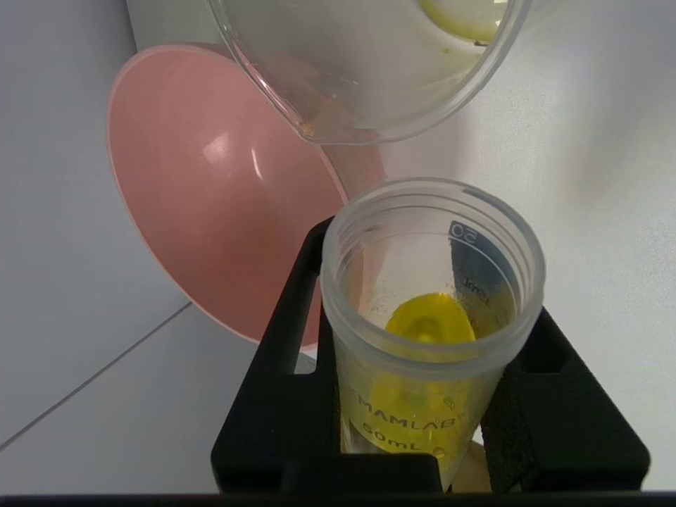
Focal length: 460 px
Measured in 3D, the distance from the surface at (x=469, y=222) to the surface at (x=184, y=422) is 46.6 centimetres.
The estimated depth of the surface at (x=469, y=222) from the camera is 9.9 centimetres.
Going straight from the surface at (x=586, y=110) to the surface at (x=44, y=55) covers 27.6 centimetres.
